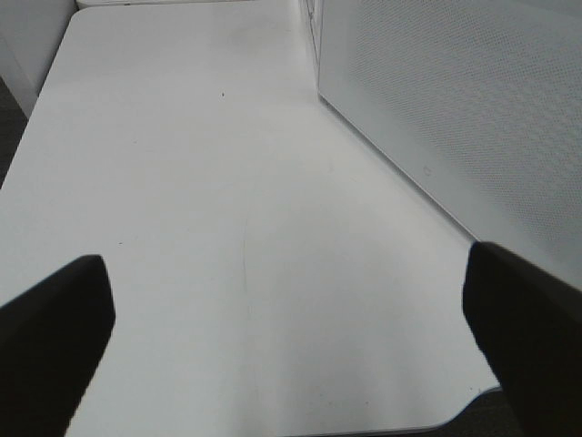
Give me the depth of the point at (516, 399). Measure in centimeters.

The range from the camera to the point at (516, 399) is 10.2 centimeters.

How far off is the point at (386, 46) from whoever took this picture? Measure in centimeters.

From the lens, the point at (386, 46) is about 39.9 centimeters away.

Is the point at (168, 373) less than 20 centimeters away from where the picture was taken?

No.

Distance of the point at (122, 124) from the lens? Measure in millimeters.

The range from the camera to the point at (122, 124) is 522 millimeters.

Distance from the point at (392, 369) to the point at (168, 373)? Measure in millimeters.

The distance from the point at (168, 373) to the point at (392, 369) is 171 millimeters.

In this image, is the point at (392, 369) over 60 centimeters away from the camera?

No.

